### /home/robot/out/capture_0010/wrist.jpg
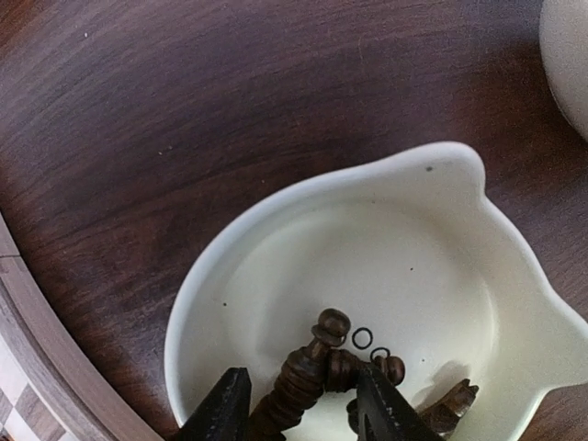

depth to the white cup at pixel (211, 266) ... 8.3 centimeters.
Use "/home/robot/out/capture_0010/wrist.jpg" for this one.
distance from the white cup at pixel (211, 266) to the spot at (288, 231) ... 3.2 centimeters.
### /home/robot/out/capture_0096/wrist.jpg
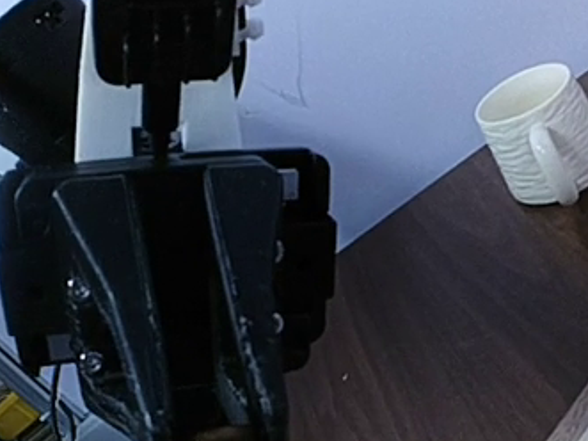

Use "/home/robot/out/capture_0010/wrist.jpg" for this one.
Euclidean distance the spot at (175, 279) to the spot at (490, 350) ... 12.9 centimeters.
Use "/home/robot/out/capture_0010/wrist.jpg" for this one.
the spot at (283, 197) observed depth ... 8.3 centimeters.
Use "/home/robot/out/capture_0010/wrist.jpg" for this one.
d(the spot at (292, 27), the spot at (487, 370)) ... 16.7 centimeters.
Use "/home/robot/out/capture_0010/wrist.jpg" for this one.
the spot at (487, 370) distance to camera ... 9.6 centimeters.
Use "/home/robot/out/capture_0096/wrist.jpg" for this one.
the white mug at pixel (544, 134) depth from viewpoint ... 41.7 centimeters.
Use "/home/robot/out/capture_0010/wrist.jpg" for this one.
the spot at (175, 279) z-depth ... 11.9 centimeters.
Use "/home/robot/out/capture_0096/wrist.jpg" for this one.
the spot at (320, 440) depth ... 43.1 centimeters.
